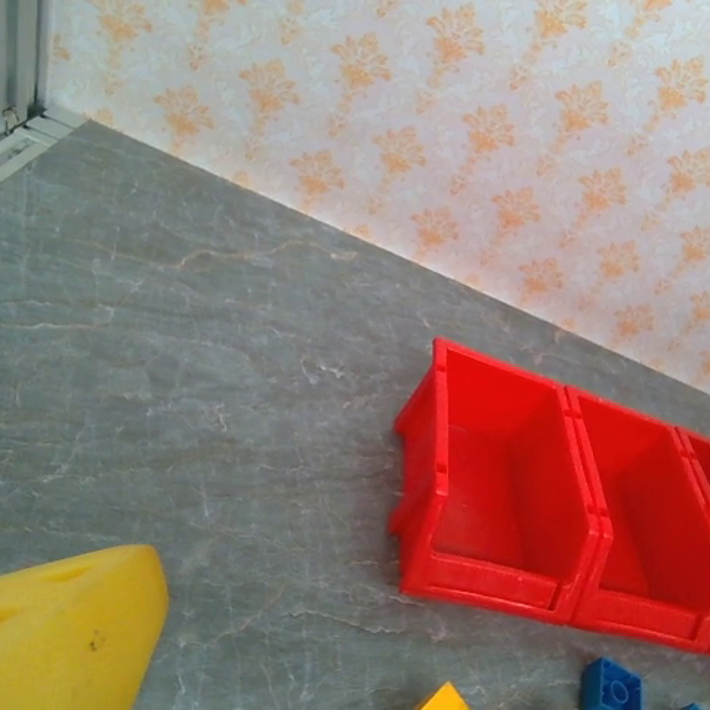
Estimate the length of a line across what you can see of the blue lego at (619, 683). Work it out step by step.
True span: about 4.1 cm
Endpoints: (580, 683), (642, 683)
Apparent span = 642 - 580 = 62 px
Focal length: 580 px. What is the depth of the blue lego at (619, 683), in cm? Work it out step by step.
Depth = focal length * true span / apparent span = 580 * 4.1 / 62 = 38.4 cm
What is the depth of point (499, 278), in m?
0.706
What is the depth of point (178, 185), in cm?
56.2
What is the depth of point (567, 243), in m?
0.679
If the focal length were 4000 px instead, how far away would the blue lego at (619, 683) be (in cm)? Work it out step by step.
Depth = focal length * true span / apparent span = 4000 * 4.1 / 62 = 264.5 cm
